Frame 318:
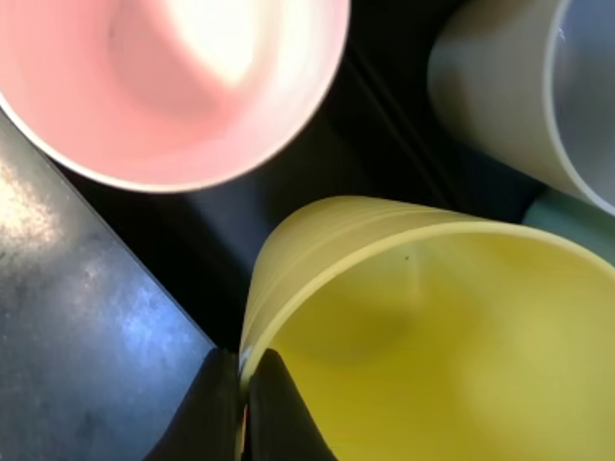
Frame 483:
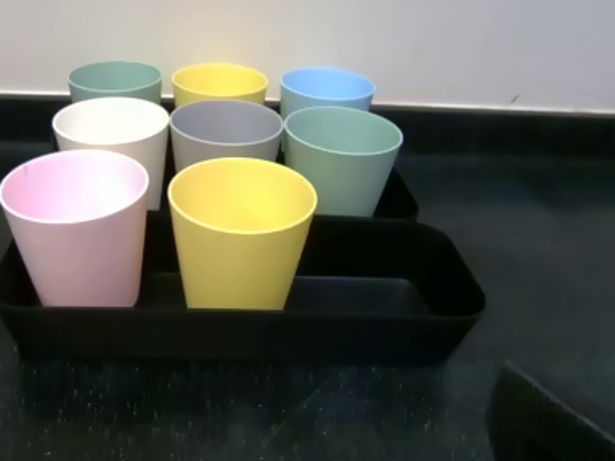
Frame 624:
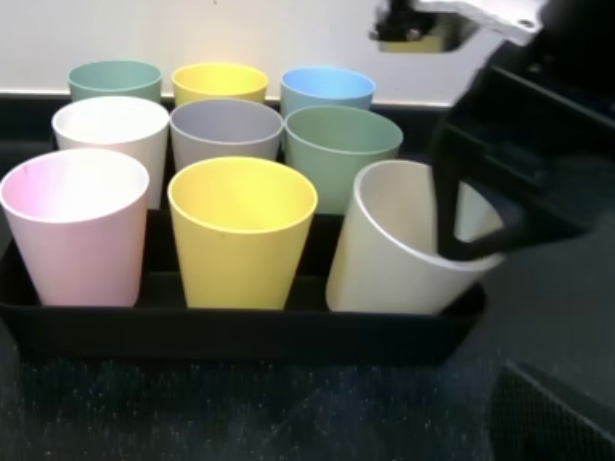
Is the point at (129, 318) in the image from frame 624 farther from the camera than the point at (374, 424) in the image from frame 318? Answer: yep
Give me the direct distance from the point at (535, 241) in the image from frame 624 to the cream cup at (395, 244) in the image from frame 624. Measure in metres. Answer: 0.056 meters
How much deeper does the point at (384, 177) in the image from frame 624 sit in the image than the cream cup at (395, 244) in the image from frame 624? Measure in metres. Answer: 0.043 meters
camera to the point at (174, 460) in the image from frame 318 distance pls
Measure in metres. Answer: 0.063 meters
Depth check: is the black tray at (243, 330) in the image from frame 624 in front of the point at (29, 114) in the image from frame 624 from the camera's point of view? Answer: yep
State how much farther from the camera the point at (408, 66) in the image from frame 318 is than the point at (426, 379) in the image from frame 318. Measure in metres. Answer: 0.034 meters
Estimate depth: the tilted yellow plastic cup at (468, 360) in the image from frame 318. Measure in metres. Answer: 0.148 meters
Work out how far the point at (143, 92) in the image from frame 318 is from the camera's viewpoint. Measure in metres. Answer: 0.161 meters
